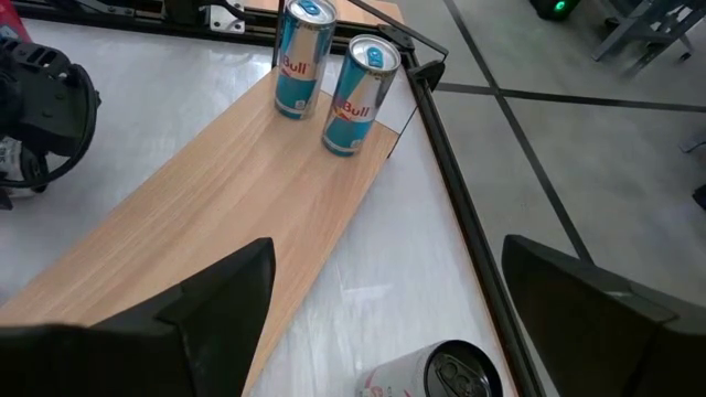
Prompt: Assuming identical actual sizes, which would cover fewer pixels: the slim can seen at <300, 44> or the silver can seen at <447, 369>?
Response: The slim can.

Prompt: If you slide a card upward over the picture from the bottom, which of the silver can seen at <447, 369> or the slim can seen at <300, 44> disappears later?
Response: The slim can.

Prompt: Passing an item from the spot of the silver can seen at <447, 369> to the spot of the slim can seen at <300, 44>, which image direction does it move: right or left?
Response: Left.

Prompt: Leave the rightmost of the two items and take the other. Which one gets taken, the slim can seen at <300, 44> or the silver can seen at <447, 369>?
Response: The slim can.

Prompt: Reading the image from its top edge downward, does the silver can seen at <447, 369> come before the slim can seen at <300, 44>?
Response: No.

